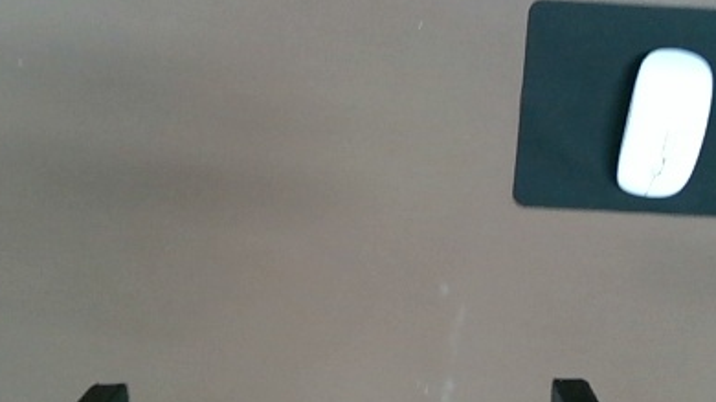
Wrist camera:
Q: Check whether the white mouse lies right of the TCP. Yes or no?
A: yes
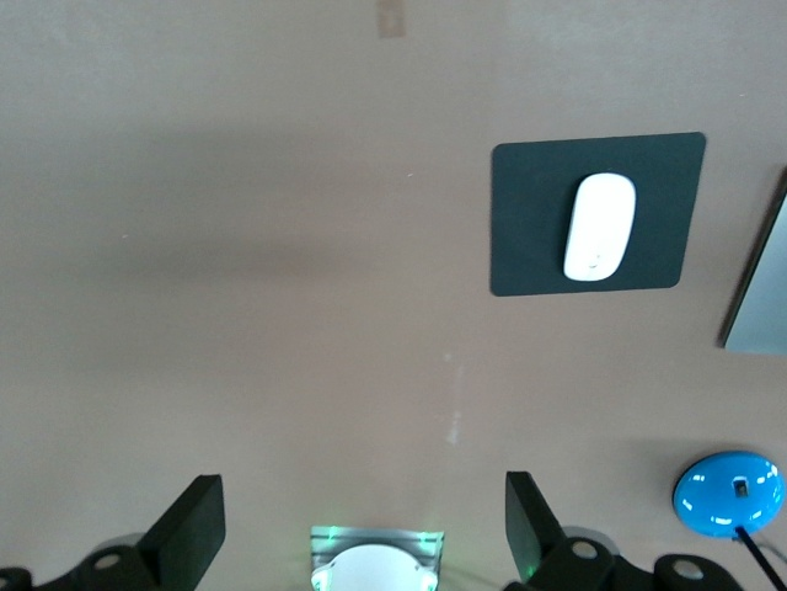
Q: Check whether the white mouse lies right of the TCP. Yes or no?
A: yes
